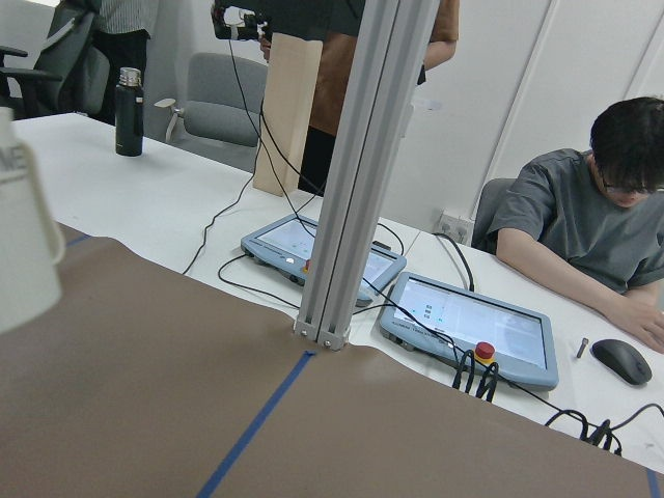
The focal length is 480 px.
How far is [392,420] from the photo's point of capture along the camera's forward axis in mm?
522

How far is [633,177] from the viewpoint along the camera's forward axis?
1041 millimetres

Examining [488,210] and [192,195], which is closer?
[192,195]

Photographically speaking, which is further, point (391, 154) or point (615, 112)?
point (615, 112)

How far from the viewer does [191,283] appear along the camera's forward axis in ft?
2.214

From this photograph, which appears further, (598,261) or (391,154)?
(598,261)

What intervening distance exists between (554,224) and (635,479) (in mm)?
820

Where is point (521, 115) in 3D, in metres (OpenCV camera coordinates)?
(0.864, -0.606, 2.204)

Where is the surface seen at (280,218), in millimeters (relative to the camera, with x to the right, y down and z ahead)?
(-128, -70, 1165)

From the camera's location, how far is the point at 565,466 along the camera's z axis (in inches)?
20.16

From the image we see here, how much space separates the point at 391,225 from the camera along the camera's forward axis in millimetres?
1270

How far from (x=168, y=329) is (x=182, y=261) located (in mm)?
347

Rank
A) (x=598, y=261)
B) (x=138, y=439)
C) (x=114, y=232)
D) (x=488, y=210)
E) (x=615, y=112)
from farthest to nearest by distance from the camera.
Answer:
1. (x=488, y=210)
2. (x=598, y=261)
3. (x=615, y=112)
4. (x=114, y=232)
5. (x=138, y=439)

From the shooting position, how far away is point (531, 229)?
1.220 metres

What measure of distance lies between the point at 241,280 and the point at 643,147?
2.893ft

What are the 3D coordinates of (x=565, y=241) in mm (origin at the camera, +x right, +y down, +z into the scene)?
(597, -16, 1231)

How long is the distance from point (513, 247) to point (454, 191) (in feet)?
4.252

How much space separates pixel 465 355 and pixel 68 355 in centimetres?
48.1

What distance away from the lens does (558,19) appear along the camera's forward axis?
6.589 feet

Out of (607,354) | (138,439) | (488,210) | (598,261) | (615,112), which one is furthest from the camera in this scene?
(488,210)

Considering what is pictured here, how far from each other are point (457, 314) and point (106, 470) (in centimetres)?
64.0

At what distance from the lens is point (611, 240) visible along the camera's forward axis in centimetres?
124.6

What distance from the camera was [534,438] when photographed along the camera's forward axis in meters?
0.540
